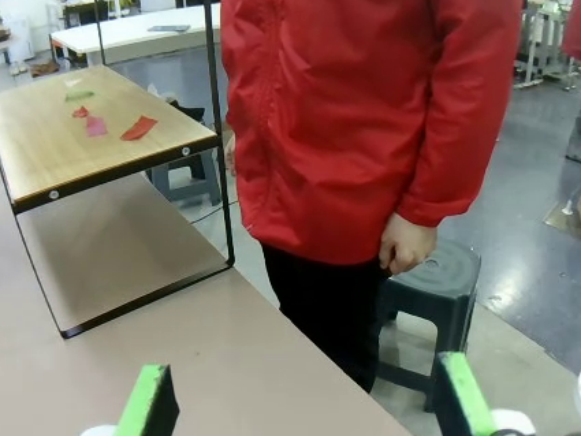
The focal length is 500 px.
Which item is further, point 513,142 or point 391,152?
point 513,142

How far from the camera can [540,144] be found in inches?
119.64

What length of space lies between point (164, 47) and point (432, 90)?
1462mm

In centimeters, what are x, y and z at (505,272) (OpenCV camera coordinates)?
(89.7, 22.4, 191.7)

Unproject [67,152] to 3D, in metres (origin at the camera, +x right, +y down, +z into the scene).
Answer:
(-0.218, -0.065, 0.447)

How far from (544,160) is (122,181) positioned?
9.207 ft

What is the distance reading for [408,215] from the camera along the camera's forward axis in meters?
0.580

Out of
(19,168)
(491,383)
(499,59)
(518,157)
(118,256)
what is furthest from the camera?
(518,157)

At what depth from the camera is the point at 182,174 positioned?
2.453m

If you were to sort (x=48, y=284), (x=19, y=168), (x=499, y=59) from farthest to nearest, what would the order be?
(x=48, y=284) > (x=499, y=59) > (x=19, y=168)

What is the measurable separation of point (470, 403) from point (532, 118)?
3.921 meters

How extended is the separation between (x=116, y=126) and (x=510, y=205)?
228.1cm

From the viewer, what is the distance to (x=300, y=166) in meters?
0.596

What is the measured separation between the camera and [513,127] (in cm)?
327.4

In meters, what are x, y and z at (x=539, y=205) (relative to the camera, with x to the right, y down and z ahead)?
(1.304, -0.071, 2.360)

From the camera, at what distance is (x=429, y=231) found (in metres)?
0.593

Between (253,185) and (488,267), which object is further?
(488,267)

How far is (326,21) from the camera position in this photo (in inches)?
19.76

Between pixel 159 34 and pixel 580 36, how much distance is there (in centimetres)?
177.8

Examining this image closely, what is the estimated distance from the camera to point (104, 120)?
0.517 m

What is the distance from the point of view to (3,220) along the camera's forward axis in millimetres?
646

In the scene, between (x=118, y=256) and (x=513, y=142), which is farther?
(x=513, y=142)

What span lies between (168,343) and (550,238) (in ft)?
7.010
